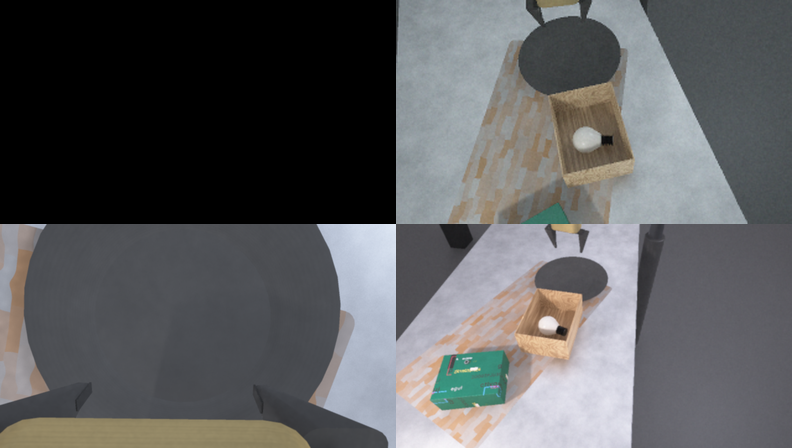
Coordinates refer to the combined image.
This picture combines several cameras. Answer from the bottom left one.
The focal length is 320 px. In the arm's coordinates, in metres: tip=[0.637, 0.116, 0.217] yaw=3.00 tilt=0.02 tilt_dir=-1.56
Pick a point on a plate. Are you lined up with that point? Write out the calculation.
Plate: at (181, 315)
Spot straight below the gripper: (182, 331)
Gap right in the picture ≈ -0.001 m
Gap up in the picture ≈ 0.015 m
Picture right, in the arm's axes = (cos(yaw), sin(yaw)) = (cos(3.00), sin(3.00)) = (-0.990, 0.141)
Picture up, in the arm's axes = (-sin(yaw), cos(yaw)) = (-0.141, -0.990)
Move = gap right * picture right + gap up * picture up = -0.001 * (-0.990, 0.141) + 0.015 * (-0.141, -0.990) = (-0.001, -0.015) m
Goal = tip + move = (0.637, 0.116) + (-0.001, -0.015) = (0.636, 0.101) m
Distance to move = sqrt((-0.001)^2 + (-0.015)^2) = 0.015 m
Lined up (within 0.02 m)? 0.015 < 0.02, so yes
